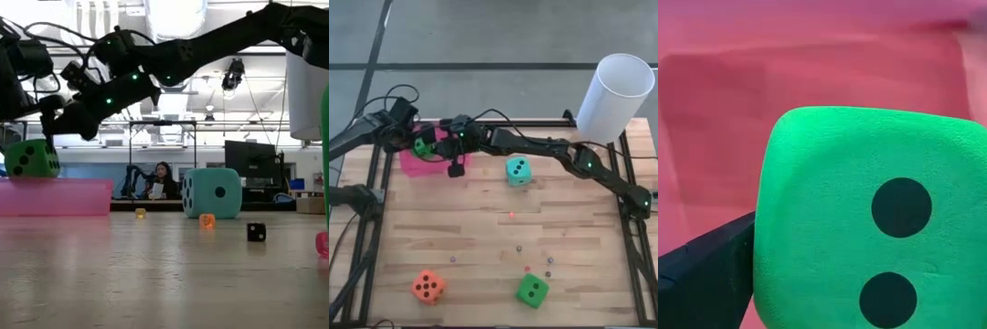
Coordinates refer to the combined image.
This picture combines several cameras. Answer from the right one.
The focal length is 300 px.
jaw tip to the green die seen at 884,242 distance (cm): 3
